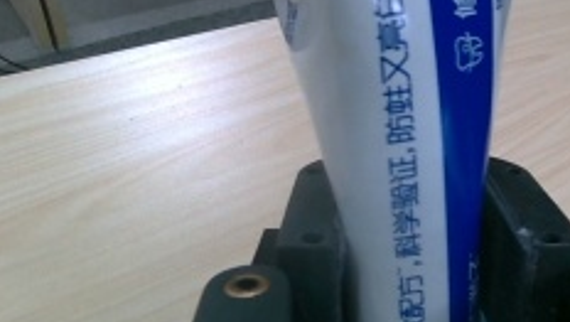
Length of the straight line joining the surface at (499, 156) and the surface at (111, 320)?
Roughly 8.1 inches
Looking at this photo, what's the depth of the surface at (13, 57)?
Roughly 55.2 inches
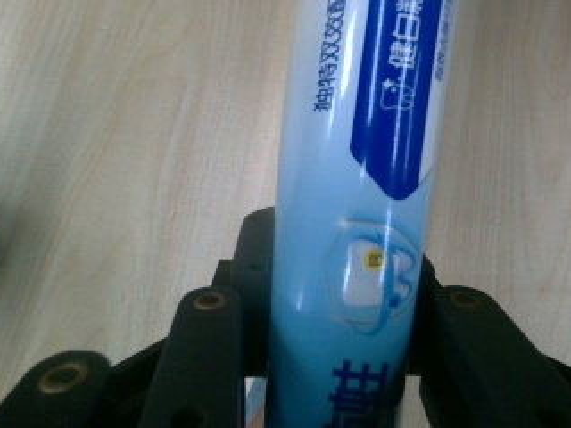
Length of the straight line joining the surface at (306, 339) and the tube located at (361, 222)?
Roughly 0.9 inches
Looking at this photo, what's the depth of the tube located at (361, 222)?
Roughly 2.1 inches
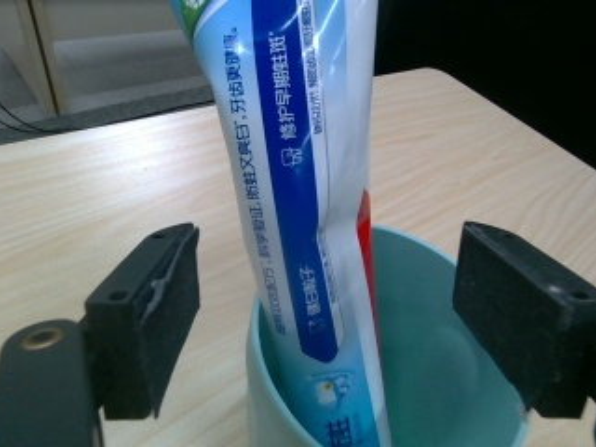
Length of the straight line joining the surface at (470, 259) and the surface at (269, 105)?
Roughly 2.3 inches
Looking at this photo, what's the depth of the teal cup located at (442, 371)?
Roughly 6.3 inches
